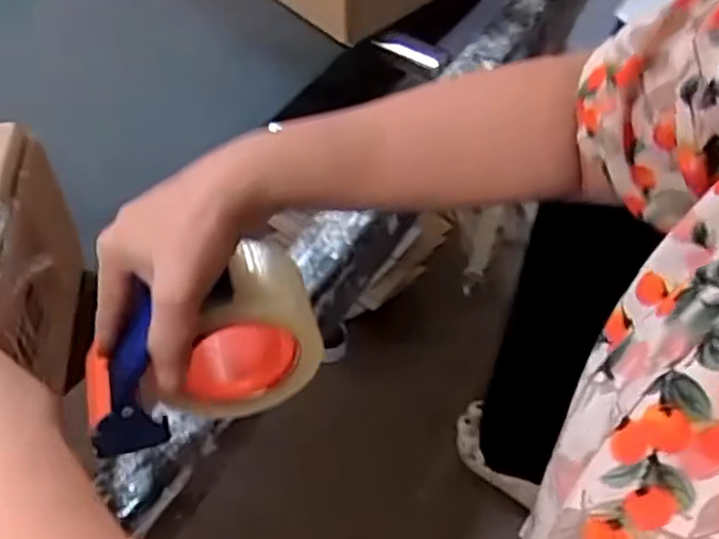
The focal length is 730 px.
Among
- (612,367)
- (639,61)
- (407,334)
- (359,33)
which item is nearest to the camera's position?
(612,367)

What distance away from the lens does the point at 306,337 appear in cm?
44.1

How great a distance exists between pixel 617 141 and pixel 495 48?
517 millimetres

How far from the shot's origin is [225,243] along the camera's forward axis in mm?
380

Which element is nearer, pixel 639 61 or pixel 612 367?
pixel 612 367

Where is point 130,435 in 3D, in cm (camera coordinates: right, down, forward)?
(-13.7, 9.9, 43.2)

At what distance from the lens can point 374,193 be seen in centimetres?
39.4

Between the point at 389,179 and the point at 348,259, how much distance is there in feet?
0.825

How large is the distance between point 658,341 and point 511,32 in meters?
0.644

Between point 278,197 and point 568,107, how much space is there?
158 mm

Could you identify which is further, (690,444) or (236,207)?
(236,207)

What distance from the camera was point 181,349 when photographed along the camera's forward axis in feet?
1.278

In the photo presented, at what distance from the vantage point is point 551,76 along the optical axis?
377mm

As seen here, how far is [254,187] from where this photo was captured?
1.226 ft

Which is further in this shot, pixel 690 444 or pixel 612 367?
pixel 612 367

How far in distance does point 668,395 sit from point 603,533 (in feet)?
0.166

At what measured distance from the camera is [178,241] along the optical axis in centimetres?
36.8

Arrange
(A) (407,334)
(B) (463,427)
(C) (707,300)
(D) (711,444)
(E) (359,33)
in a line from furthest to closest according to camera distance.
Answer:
(A) (407,334), (B) (463,427), (E) (359,33), (C) (707,300), (D) (711,444)

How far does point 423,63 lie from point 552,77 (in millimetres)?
454

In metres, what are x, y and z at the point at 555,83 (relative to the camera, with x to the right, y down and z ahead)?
(0.101, -0.096, 0.376)

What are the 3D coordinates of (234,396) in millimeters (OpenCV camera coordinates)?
(-80, 81, 463)

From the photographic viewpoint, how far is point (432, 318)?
62.57 inches

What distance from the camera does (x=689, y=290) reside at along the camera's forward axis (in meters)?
0.259
